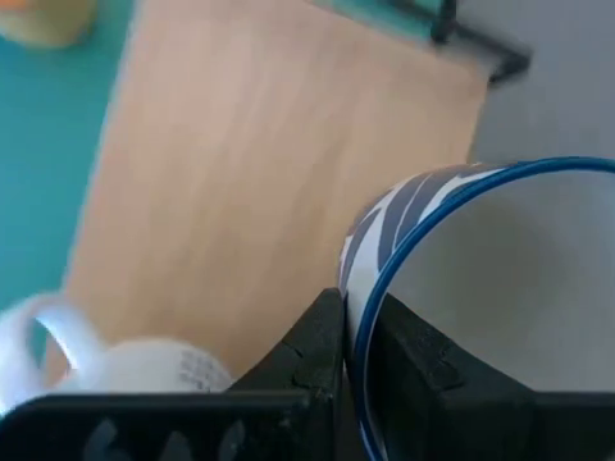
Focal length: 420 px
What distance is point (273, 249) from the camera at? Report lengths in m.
0.229 m
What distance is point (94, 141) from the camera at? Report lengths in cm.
34.0 cm
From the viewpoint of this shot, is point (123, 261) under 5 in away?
No
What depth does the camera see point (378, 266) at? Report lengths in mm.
87 mm
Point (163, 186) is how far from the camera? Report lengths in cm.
21.5 cm
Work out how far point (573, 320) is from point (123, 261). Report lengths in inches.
7.8 in
